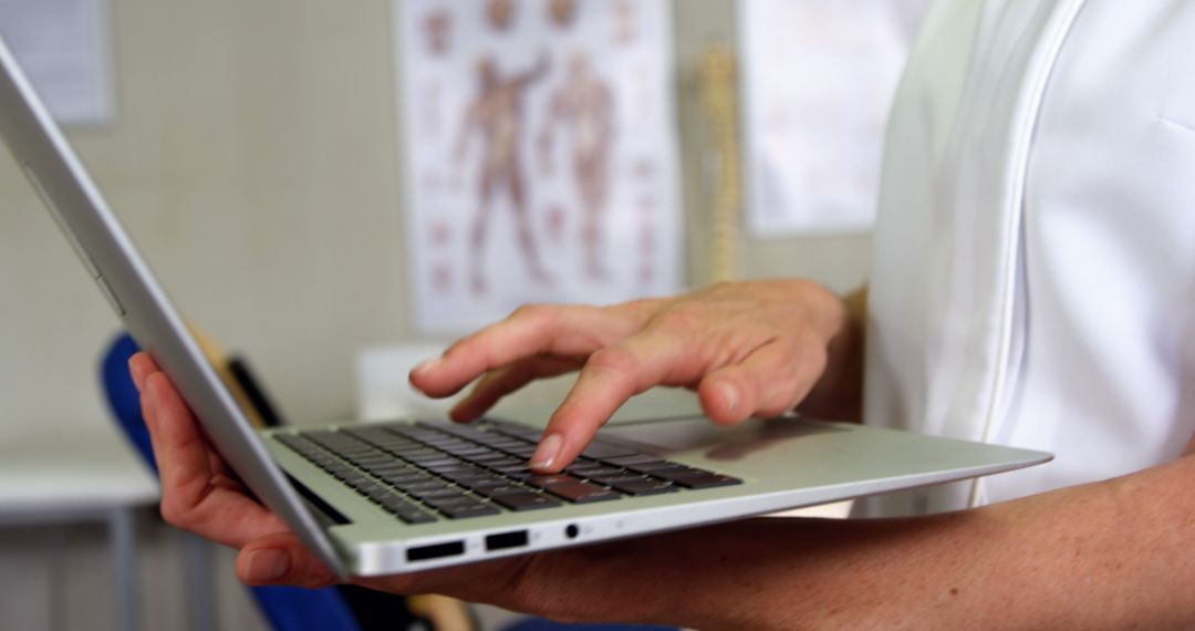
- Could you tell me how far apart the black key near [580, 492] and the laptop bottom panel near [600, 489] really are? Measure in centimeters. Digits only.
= 0.6
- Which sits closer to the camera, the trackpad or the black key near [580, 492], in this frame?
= black key
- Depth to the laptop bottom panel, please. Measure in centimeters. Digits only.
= 50.2
